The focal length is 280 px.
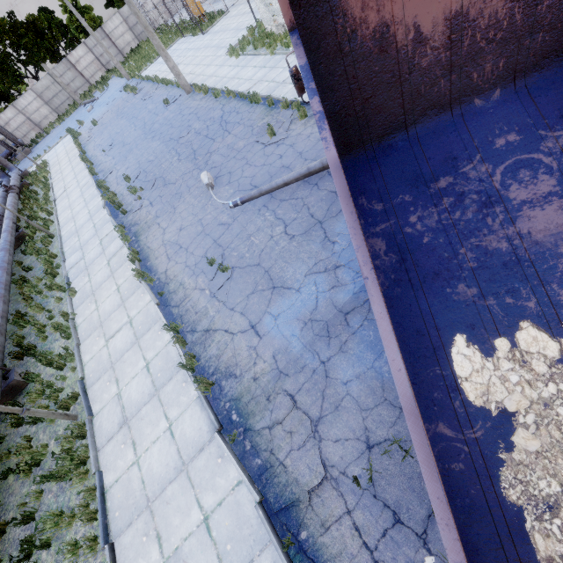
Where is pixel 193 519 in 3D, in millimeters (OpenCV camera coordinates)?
(-1611, 4378, 5180)

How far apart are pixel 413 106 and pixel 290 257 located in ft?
15.8

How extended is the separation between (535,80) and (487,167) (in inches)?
35.6

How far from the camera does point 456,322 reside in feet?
8.36

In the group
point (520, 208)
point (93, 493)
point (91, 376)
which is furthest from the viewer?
point (91, 376)

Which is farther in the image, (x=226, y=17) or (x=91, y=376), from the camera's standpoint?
(x=226, y=17)

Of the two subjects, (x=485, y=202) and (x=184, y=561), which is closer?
(x=485, y=202)

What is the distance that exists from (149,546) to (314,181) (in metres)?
9.26

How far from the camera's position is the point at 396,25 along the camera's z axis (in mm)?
2338

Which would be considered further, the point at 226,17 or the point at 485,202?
the point at 226,17

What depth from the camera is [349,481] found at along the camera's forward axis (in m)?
4.46

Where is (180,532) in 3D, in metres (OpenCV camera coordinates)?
(-1.85, 4.61, 5.16)

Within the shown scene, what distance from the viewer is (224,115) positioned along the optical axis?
13891mm

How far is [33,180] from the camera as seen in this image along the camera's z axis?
2358 cm

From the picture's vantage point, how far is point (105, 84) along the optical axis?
34.7m

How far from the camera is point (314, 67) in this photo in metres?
2.54

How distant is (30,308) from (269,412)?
12.4 m

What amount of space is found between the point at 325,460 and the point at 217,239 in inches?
267

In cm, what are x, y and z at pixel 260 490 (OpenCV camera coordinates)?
(-36, 367, 494)

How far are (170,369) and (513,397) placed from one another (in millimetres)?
6990

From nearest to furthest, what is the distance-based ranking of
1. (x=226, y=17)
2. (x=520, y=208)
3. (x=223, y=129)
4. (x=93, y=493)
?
1. (x=520, y=208)
2. (x=93, y=493)
3. (x=223, y=129)
4. (x=226, y=17)

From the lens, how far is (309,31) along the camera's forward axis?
7.70ft

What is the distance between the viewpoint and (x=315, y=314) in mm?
6211
